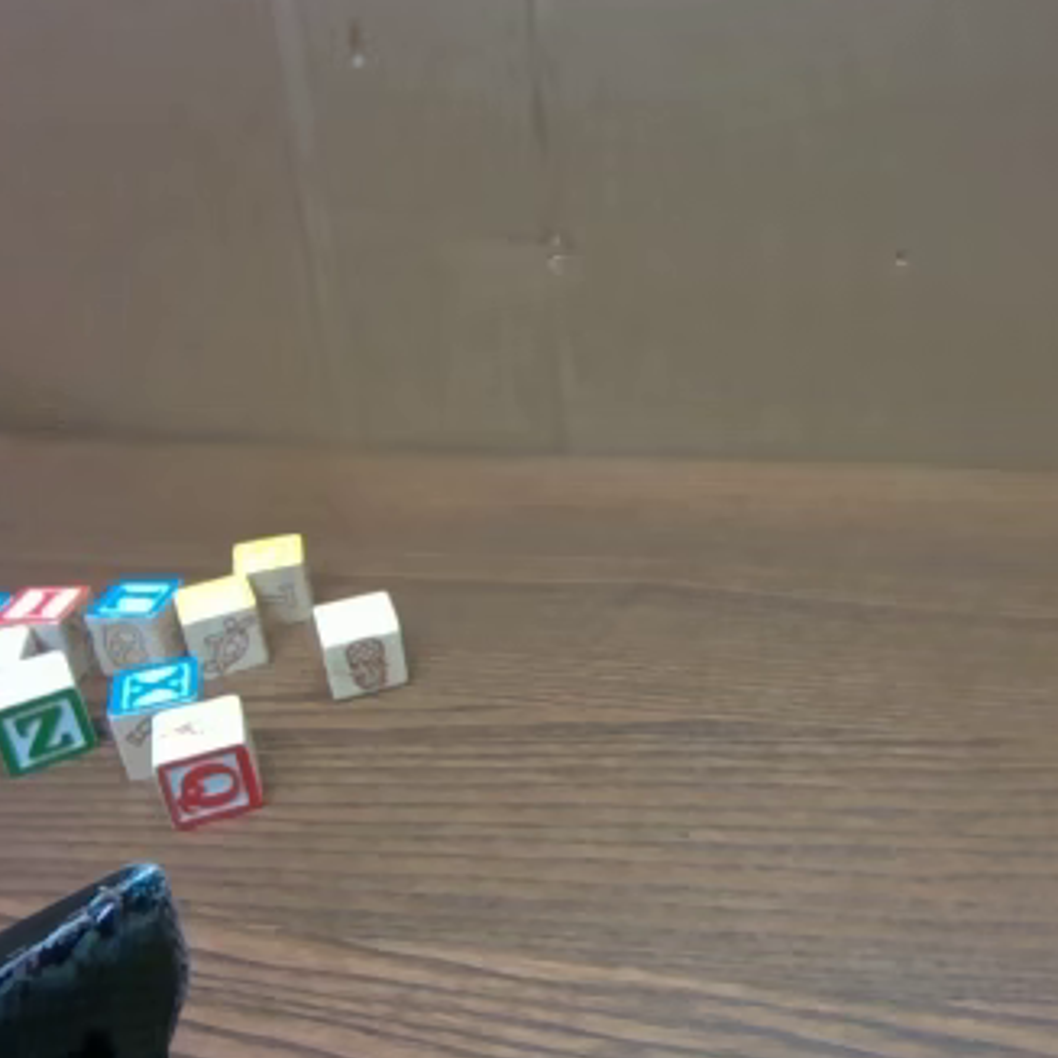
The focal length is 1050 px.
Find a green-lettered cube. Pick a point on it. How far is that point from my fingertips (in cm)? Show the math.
Where the fingertips would meet: pixel (677, 928), depth ≈ 9.5 cm
Green-lettered cube: pixel (37, 723), depth ≈ 38.6 cm
Ahead = object depth - fingertip depth = 38.6 - 9.5 = 29.1 cm
Right of the fingertips ≈ -23.8 cm
Down from the fingertips ≈ 3.2 cm
Straight-line distance = sqrt(ahead^2 + right^2 + down^2) = sqrt(29.1^2 + (-23.8)^2 + 3.2^2) = 37.7 cm
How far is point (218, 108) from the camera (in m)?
0.587
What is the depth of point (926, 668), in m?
0.437
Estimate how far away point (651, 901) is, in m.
0.329
